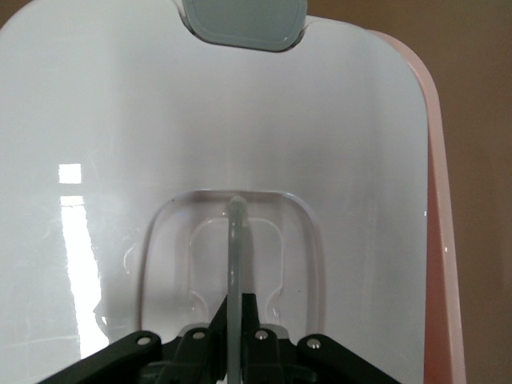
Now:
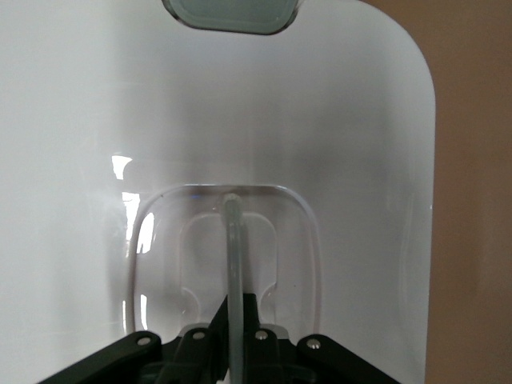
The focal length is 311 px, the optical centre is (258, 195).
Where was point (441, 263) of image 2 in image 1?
[463, 256]
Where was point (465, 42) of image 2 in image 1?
[467, 59]
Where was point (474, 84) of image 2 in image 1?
[479, 94]
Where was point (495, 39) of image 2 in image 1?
[494, 56]
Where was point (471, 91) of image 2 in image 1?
[477, 101]
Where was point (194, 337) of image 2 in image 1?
on the gripper
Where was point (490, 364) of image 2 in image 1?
out of view
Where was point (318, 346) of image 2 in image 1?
on the gripper
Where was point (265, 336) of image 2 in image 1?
on the gripper
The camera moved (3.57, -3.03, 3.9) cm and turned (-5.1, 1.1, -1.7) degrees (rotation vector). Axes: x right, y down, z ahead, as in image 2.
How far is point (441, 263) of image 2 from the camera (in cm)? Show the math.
In image 1: (463, 256)
Lens distortion: small
Corrected for the turn = (463, 256) rotated by (5.1, -1.1, 1.7) degrees = (450, 233)
Parallax in y = 233 - 263 = -30 px
Pixels from centre = 233 - 195 = 38 px
Depth = (focal length * move down - pixels from centre * move ahead) / parallax = (311 * (-3.03) - 38 * 3.9) / (-30) = (-942.33 - 148.2) / (-30) = -1090.53 / (-30) = 36.4 cm
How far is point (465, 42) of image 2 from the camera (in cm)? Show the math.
In image 1: (467, 59)
Lens distortion: small
Corrected for the turn = (467, 59) rotated by (5.1, -1.1, 1.7) degrees = (472, 33)
Parallax in y = 33 - 42 = -9 px, too small to triangulate
Depth: about 36.5 cm
